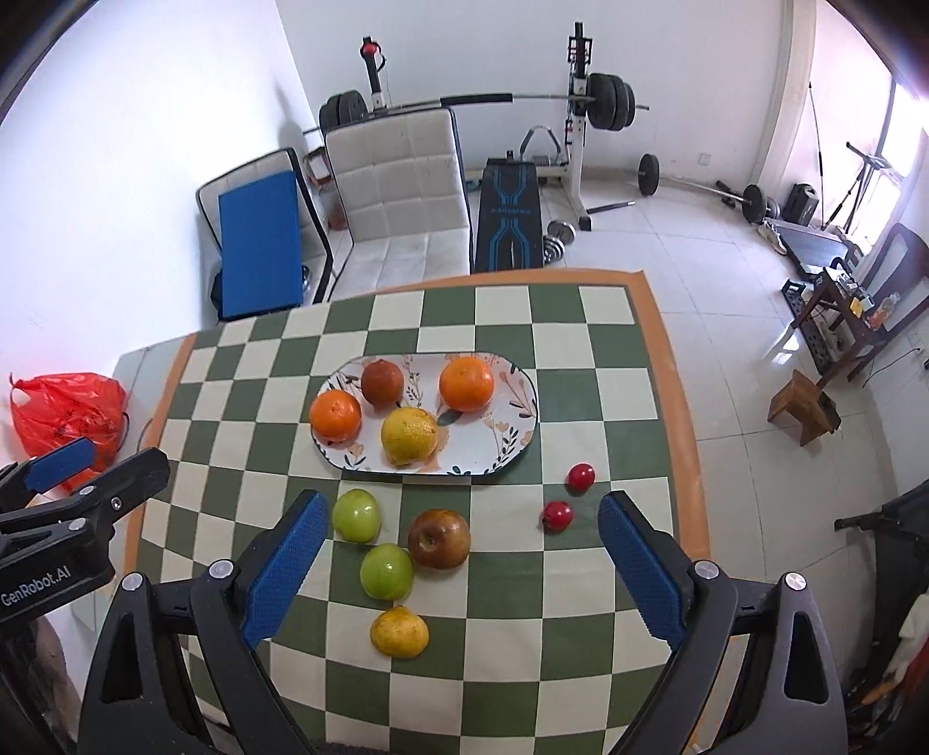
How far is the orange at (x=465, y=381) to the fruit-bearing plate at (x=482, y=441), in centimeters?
7.3 centimeters
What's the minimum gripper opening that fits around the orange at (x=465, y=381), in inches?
2.4 inches
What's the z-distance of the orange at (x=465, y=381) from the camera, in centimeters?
39.8 centimeters
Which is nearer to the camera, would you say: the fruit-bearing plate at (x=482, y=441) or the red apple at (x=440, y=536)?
The red apple
